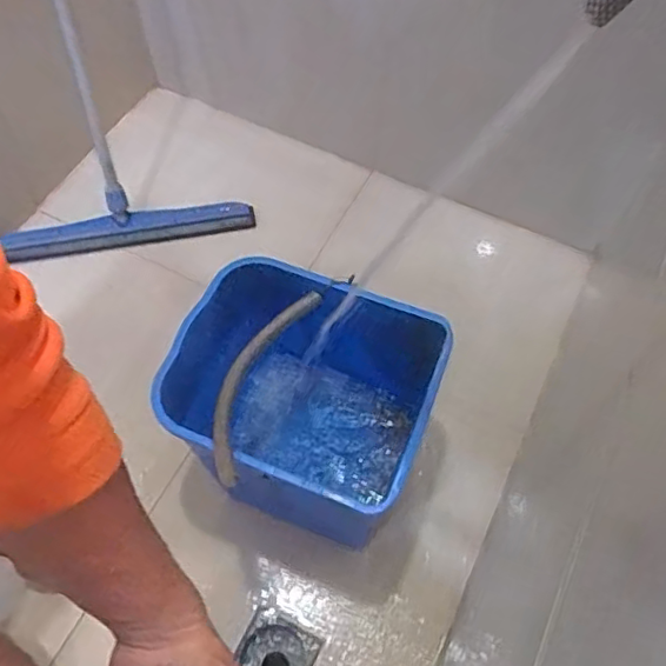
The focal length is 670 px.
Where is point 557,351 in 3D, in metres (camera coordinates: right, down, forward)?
(0.402, 0.033, 1.201)

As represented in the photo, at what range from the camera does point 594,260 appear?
126.9 cm

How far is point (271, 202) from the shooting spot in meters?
1.525

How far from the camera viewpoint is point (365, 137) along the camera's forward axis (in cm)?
138.1

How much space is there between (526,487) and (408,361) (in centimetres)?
29.1

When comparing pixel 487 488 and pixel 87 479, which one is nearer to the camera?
pixel 87 479

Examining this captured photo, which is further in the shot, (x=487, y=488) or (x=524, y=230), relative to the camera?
(x=524, y=230)

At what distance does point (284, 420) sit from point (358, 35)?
62.9cm

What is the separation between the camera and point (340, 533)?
1111 mm

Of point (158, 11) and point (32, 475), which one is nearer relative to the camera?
point (32, 475)

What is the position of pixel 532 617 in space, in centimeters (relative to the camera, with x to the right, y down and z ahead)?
(30.4, 43.3, 102.0)

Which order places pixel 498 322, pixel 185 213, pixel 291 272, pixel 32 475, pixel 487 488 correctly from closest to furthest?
1. pixel 32 475
2. pixel 291 272
3. pixel 487 488
4. pixel 498 322
5. pixel 185 213

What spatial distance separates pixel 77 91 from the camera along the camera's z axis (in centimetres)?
115.9

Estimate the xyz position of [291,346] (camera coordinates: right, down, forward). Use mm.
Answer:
(-74, 24, 1183)

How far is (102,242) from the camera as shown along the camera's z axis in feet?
4.446

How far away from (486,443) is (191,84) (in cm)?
101.8

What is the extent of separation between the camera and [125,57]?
131.6 cm

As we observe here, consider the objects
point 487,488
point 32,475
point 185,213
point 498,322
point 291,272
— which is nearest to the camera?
point 32,475

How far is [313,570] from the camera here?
107.8 cm

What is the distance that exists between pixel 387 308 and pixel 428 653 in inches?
20.51

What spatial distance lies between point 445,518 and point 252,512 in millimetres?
322

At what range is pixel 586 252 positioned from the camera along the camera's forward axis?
131.4cm

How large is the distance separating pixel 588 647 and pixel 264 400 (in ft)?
2.099
